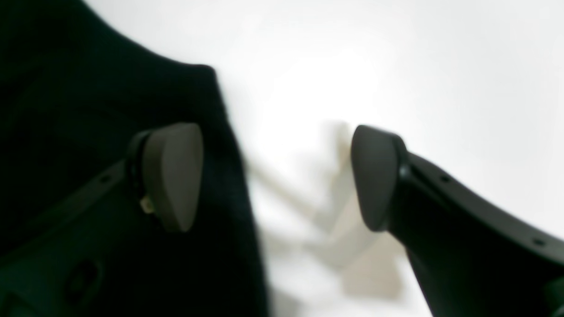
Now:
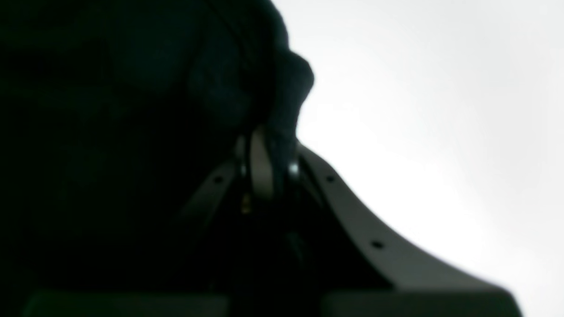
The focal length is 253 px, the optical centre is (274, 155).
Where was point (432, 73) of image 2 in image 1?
[474, 138]
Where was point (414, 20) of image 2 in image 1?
[462, 80]
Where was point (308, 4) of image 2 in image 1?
[353, 49]
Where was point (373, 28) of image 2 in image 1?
[418, 83]
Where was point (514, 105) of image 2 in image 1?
[555, 182]
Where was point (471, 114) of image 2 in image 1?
[510, 185]
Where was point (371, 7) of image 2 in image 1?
[418, 60]
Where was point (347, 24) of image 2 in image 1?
[391, 75]
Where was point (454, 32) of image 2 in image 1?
[502, 98]
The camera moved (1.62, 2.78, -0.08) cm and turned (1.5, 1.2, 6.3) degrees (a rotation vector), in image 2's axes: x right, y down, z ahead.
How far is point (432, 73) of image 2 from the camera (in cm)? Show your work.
Match in image 1: (474, 138)
Lens distortion: small
Corrected for the turn = (474, 138) rotated by (-1.5, -1.2, -6.3) degrees = (462, 124)
Shift in y = 124 − 73 = 51 px
Pixels from centre = 124 − 155 = -31 px
Depth = (focal length × move down − pixels from centre × move ahead) ÷ shift = (253 × 2.78 − (-31) × (-0.08)) ÷ 51 = (703.34 − 2.48) ÷ 51 = 700.86 ÷ 51 = 13.7 cm
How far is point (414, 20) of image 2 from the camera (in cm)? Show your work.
Match in image 1: (462, 80)
Lens distortion: small
Corrected for the turn = (462, 80) rotated by (-1.5, -1.2, -6.3) degrees = (444, 69)
Shift in y = 69 − 20 = 49 px
Pixels from centre = 69 − 155 = -86 px
Depth = (focal length × move down − pixels from centre × move ahead) ÷ shift = (253 × 2.78 − (-86) × (-0.08)) ÷ 49 = (703.34 − 6.88) ÷ 49 = 696.46 ÷ 49 = 14.2 cm
